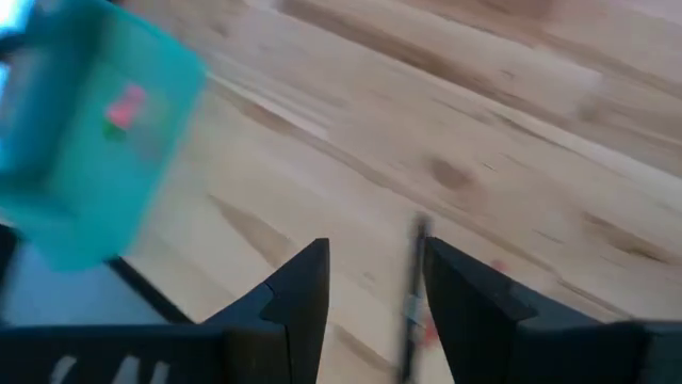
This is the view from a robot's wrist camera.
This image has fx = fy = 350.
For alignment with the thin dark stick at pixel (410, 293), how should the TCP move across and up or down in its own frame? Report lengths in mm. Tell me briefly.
Shift 40 mm to the right and 115 mm down.
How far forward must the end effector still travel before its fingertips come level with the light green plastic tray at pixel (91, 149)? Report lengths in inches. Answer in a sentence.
The approach-axis offset between the TCP and the light green plastic tray at pixel (91, 149) is 12.1 in.
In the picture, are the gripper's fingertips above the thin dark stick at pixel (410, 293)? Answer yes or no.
Yes.
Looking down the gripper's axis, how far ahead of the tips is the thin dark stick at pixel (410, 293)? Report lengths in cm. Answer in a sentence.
The axial distance from the jaws to the thin dark stick at pixel (410, 293) is 13.3 cm.
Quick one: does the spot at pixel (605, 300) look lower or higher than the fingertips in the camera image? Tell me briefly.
The spot at pixel (605, 300) is lower in the camera image.
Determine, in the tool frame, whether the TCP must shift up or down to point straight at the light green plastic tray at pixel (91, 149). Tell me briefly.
Move down.
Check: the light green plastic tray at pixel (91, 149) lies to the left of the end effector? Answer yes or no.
Yes
